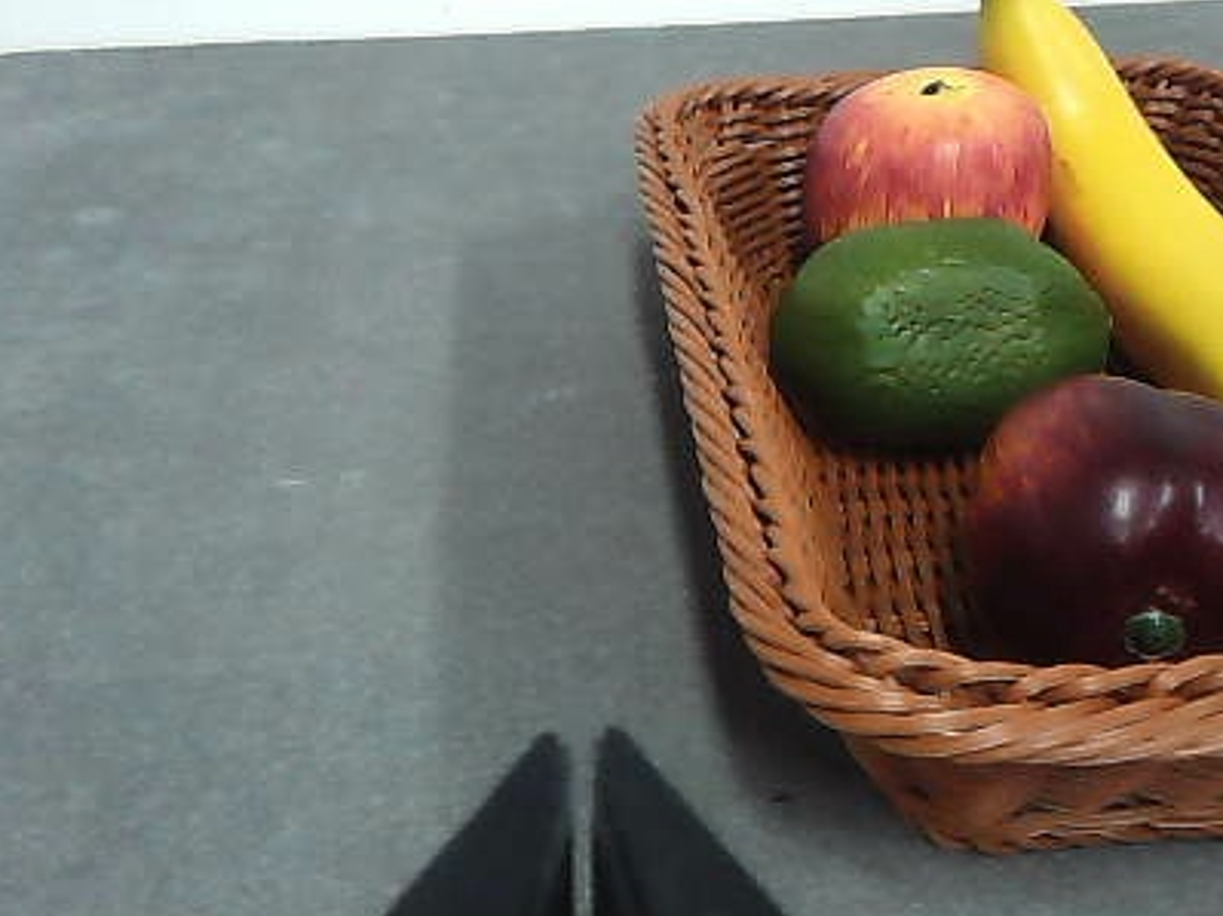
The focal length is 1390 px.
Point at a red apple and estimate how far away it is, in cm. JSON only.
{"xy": [930, 154], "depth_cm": 36.9}
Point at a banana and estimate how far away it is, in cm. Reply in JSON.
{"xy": [1160, 225], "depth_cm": 36.9}
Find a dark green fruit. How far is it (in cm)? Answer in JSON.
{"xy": [936, 332], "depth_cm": 32.7}
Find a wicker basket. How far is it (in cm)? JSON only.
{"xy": [1022, 730], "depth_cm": 20.8}
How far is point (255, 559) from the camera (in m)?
0.343
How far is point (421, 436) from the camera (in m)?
0.387
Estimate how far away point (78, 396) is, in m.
0.409
